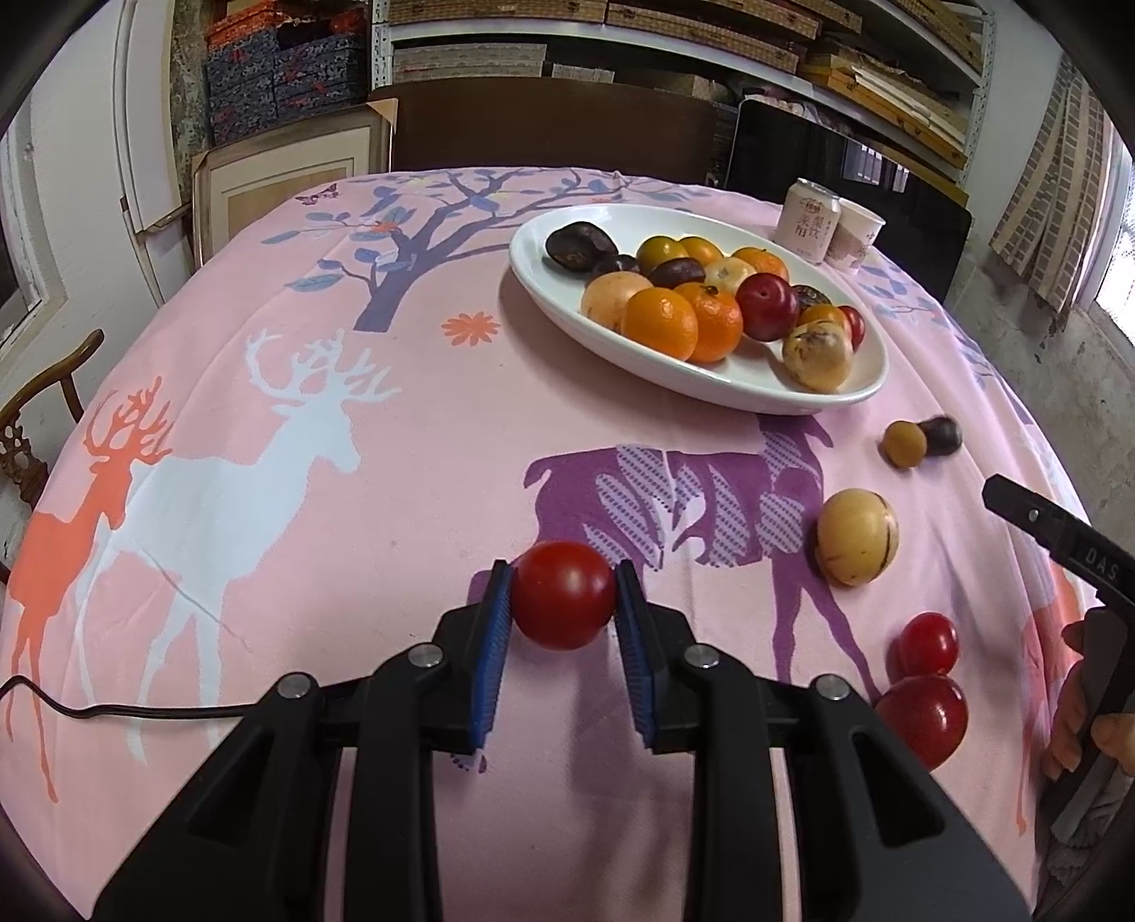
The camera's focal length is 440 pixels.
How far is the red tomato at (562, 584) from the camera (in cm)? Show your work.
True size ≈ 2.9 cm
Edge pixels: (562, 541), (562, 650)
Size in pixels = 650 - 541 = 109 px
Distance from the camera = focal length × true size / size in pixels = 440 × 2.9 / 109 = 11.7 cm
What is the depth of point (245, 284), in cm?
25.4
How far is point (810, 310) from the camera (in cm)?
22.5
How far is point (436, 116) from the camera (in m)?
0.792
